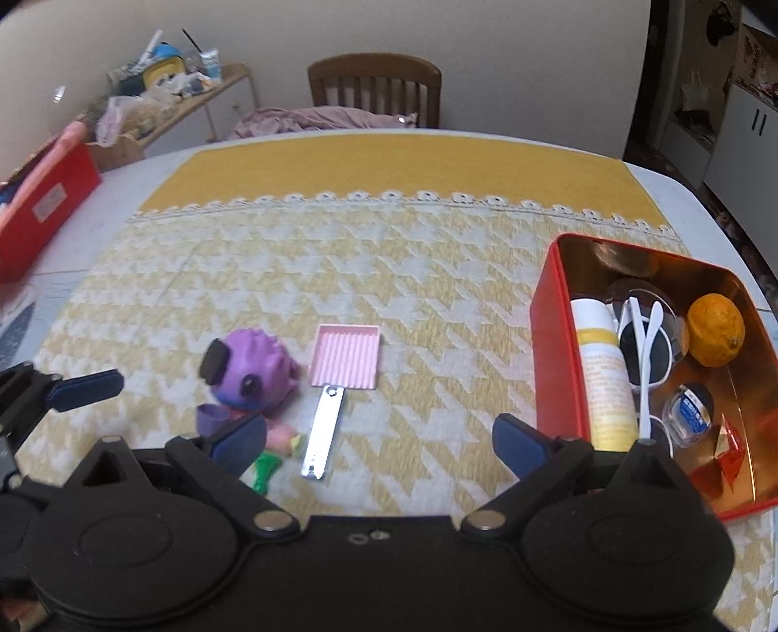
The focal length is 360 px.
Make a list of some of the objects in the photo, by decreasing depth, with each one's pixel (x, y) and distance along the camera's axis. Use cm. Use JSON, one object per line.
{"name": "wooden chair", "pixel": [374, 82], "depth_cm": 89.8}
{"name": "white cabinet", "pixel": [225, 110], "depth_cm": 82.9}
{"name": "white cabinet", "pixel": [193, 130], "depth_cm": 71.3}
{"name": "pink plastic tray", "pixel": [344, 356], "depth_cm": 23.3}
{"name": "silver metal strip", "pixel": [327, 412], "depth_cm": 21.0}
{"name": "green plastic toy", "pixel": [267, 463], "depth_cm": 18.8}
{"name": "purple toy", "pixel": [249, 369], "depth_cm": 18.3}
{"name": "white yellow bottle", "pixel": [613, 426], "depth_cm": 13.8}

